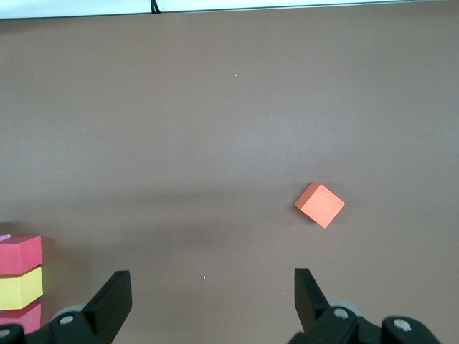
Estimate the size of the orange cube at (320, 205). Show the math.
Physical span ≈ 7.3 cm
Opposite edges: (304, 192), (335, 216)
Span in pixels = √((335 − 304)² + (216 − 192)²) = 39 px
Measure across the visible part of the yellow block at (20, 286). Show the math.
Physical span ≈ 6.7 cm
Opposite edges: (19, 275), (22, 308)
Span in pixels = √((22 − 19)² + (308 − 275)²) = 33 px
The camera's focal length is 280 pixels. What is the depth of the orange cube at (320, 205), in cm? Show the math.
Depth = focal length × physical span ÷ span in pixels = 280 × 7.3 ÷ 39 = 52.4 cm
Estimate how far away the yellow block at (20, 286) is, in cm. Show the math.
Depth = focal length × physical span ÷ span in pixels = 280 × 6.7 ÷ 33 = 56.8 cm
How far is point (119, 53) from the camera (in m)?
0.576
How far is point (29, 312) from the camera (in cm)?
56.7
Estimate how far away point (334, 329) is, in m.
0.095
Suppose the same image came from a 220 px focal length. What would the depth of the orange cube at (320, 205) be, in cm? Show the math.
Depth = focal length × physical span ÷ span in pixels = 220 × 7.3 ÷ 39 = 41.2 cm
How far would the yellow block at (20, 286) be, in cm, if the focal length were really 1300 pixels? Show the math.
Depth = focal length × physical span ÷ span in pixels = 1300 × 6.7 ÷ 33 = 263.9 cm
